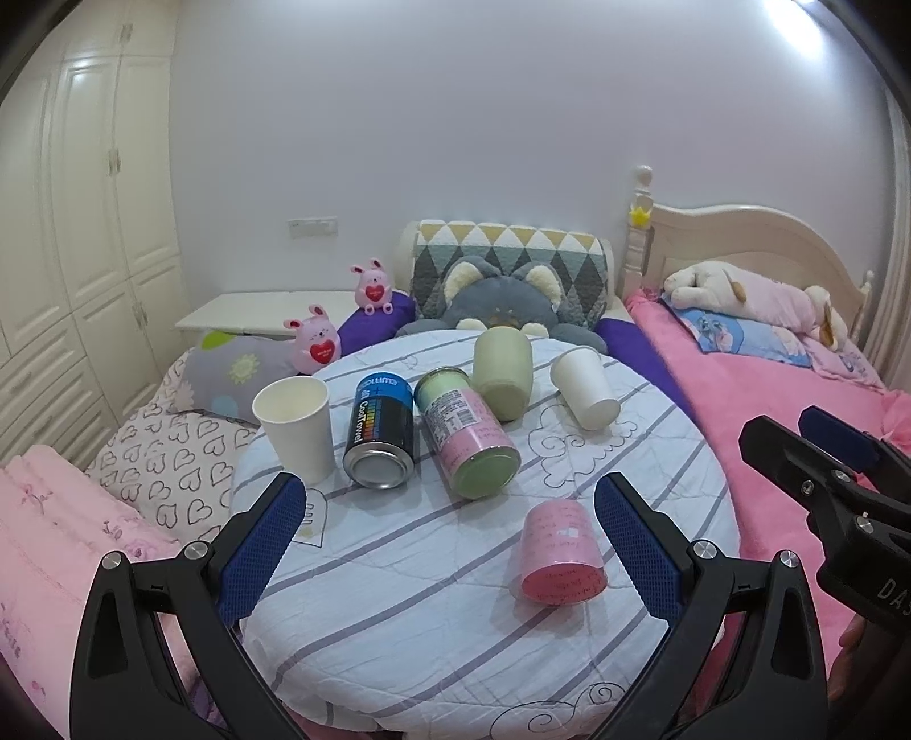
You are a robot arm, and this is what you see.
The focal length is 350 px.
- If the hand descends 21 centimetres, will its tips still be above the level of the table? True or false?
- false
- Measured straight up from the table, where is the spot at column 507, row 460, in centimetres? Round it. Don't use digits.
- four centimetres
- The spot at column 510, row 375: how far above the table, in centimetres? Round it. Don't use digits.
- five centimetres
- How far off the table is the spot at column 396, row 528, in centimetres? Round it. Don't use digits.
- zero centimetres
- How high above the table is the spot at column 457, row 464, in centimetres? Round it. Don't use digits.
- five centimetres
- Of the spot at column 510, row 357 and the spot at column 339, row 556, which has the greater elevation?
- the spot at column 510, row 357
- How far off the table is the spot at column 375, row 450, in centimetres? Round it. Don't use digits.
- five centimetres
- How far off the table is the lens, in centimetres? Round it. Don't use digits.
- twenty-six centimetres
